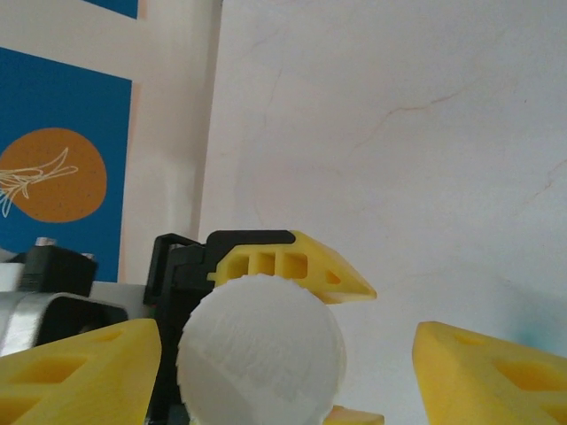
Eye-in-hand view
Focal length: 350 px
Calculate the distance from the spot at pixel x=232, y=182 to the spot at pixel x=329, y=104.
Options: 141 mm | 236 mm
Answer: 236 mm
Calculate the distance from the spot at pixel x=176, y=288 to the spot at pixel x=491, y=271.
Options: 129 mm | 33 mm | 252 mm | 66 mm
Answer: 252 mm
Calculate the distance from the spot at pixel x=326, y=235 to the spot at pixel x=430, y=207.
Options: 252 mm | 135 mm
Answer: 135 mm
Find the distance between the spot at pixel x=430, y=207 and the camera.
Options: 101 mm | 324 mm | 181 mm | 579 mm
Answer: 324 mm
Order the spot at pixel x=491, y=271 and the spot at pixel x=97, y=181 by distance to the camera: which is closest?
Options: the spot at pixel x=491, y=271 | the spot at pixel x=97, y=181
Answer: the spot at pixel x=491, y=271
